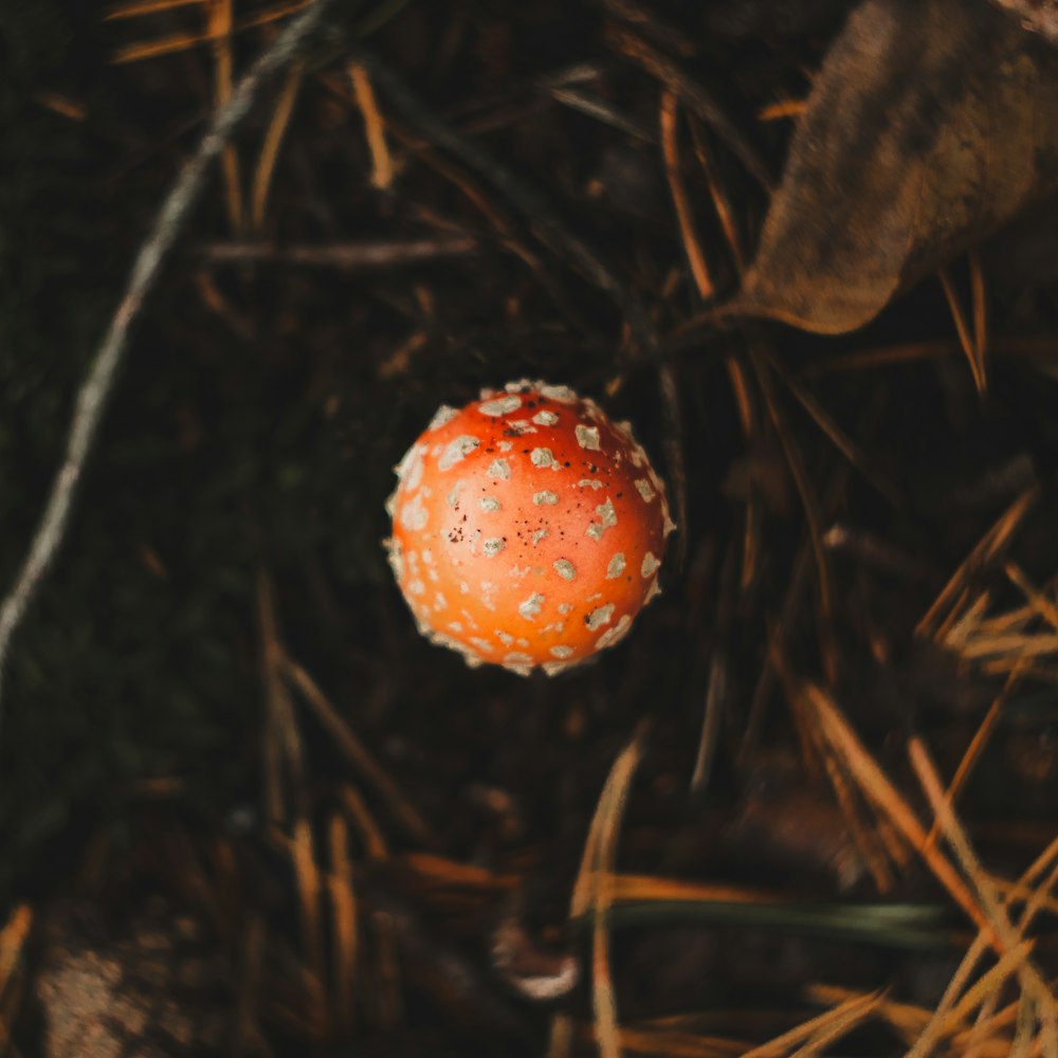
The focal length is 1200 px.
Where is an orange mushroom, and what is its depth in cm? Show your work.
Pixel: (526, 528)
Opposite edges: (524, 674), (530, 382)
Size in the image = sqrt((530 - 524)**2 + (674 - 382)**2) = 292 px
True size ~ 4.3 cm
Distance = focal length * true size / size in the image = 1200 * 4.3 / 292 = 17.7 cm
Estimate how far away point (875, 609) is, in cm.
20.2
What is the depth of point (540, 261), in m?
0.198
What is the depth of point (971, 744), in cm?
19.4
